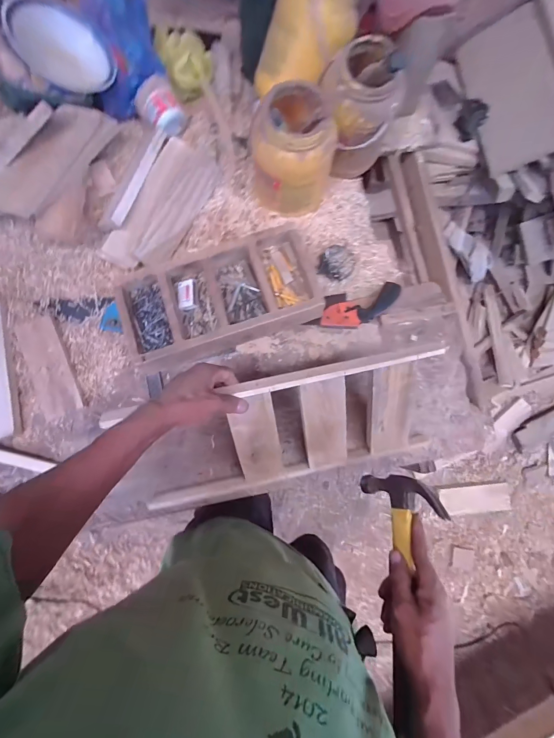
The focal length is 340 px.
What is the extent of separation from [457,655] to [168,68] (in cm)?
206.0

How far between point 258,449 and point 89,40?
2.807ft

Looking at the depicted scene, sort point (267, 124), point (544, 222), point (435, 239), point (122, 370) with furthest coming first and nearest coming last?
point (544, 222) → point (435, 239) → point (122, 370) → point (267, 124)

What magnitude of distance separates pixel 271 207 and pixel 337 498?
1115 millimetres

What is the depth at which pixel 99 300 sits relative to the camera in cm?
73.5

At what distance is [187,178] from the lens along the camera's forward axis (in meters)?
0.73

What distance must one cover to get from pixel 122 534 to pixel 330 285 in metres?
1.14

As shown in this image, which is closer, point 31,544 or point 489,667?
point 31,544

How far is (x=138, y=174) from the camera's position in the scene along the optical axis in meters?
0.69

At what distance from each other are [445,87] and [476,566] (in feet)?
5.39

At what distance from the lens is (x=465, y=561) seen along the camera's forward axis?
1.33 metres

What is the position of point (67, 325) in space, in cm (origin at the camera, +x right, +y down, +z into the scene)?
(-44.1, -9.2, 72.2)

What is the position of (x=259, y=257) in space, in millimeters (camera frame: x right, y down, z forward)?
(-33, -216, 662)

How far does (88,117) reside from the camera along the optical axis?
2.340 ft

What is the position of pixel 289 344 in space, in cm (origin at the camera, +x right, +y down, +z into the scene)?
(2.5, -5.2, 72.2)

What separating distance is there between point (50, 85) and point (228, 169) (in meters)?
0.36

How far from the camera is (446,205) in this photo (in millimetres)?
1197

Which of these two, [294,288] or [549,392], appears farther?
[549,392]

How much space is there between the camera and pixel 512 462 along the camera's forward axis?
132.5cm

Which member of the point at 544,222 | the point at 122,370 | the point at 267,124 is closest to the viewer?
the point at 267,124

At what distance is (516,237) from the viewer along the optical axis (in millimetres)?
1286

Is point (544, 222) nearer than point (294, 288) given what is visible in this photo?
No

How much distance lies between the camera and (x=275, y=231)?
67.6 cm
